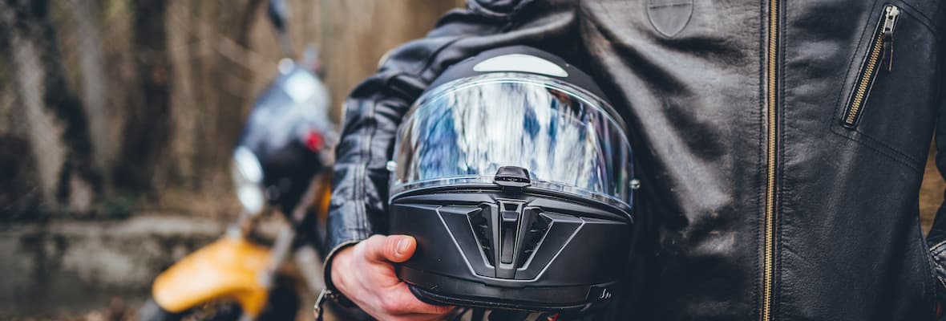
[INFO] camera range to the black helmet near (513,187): 73.2 centimeters.
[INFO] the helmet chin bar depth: 72.8 centimeters.
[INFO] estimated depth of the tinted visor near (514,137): 77.2 centimeters.
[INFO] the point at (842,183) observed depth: 77.4 centimeters.
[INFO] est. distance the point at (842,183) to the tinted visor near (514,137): 34.8 centimeters.
